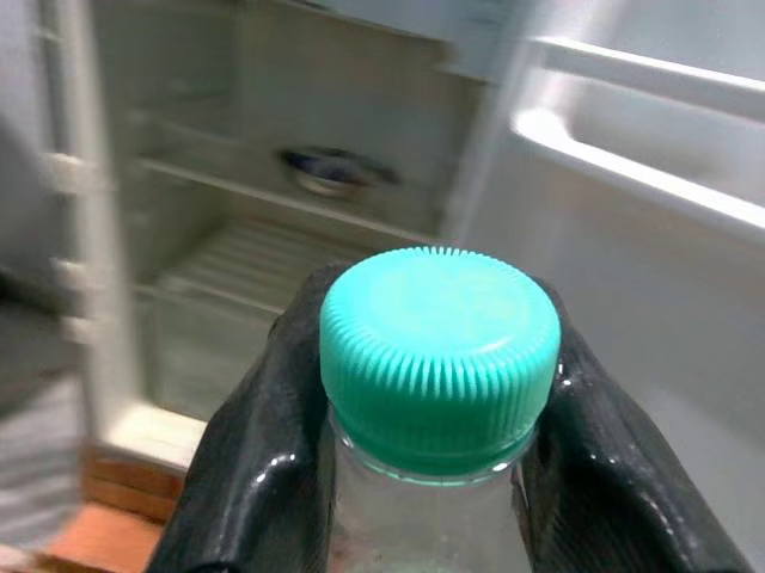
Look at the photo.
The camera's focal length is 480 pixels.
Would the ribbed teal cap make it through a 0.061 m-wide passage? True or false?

True.

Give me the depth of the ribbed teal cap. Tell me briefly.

Approximately 0.059 m.

